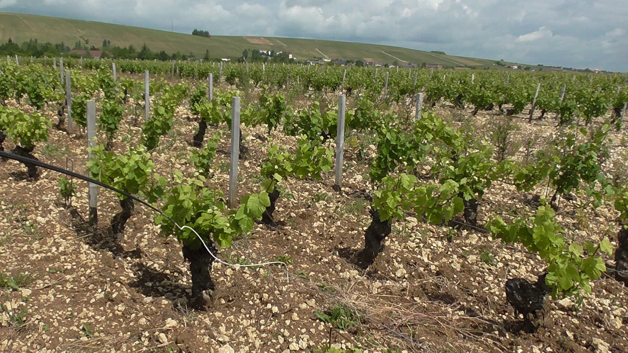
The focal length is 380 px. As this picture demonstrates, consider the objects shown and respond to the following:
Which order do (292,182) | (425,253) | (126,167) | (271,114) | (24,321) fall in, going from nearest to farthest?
(24,321)
(126,167)
(425,253)
(292,182)
(271,114)

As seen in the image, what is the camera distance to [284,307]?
141 inches

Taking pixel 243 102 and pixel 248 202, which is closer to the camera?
pixel 248 202

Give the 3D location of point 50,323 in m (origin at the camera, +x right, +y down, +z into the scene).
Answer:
(-2.14, 1.20, 3.11)

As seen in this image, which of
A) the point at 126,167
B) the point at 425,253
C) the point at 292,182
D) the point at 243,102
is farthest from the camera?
the point at 243,102

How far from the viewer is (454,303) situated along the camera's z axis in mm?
3855

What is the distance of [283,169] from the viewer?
4730 millimetres

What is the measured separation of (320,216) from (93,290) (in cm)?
290

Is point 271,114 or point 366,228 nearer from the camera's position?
point 366,228

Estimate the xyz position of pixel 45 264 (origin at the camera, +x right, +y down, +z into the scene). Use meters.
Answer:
(-2.69, 0.89, 3.83)

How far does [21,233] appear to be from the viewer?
4297 mm

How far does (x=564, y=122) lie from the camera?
12.3 meters

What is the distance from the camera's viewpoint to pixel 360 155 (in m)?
8.20

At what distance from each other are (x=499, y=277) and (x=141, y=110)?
1012cm

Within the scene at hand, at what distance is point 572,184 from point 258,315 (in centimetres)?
495

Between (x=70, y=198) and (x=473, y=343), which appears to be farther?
(x=70, y=198)

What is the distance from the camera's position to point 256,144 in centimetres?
868

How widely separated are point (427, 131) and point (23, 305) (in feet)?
19.7

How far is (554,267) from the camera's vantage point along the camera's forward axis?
309 centimetres

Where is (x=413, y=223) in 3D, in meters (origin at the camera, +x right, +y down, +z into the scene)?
(1.43, 0.67, 5.45)

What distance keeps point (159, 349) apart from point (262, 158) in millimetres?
5051

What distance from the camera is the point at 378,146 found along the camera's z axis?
6012 millimetres

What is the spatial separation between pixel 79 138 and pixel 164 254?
519cm
